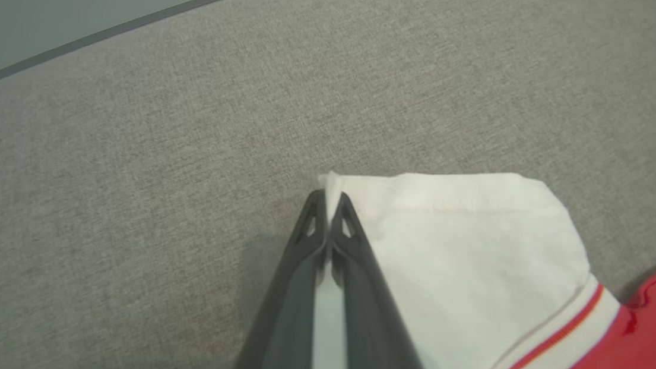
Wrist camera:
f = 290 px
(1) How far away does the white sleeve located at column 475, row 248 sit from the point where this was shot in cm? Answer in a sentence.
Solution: From where the picture was taken, the white sleeve located at column 475, row 248 is about 12.1 centimeters away.
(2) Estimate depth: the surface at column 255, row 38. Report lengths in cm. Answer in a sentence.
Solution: The surface at column 255, row 38 appears at a camera distance of 15.4 centimeters.
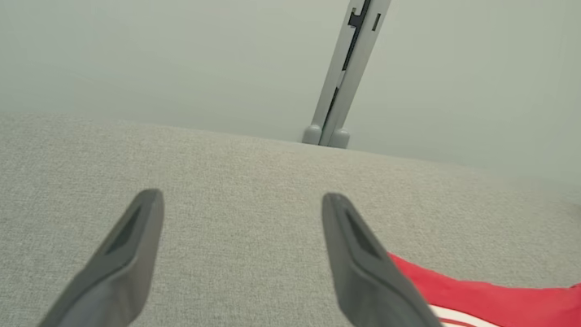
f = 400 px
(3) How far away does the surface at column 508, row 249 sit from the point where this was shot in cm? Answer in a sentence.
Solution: From where the picture was taken, the surface at column 508, row 249 is about 44.3 centimeters away.
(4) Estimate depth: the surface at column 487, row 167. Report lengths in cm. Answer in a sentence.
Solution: The surface at column 487, row 167 appears at a camera distance of 108.8 centimeters.
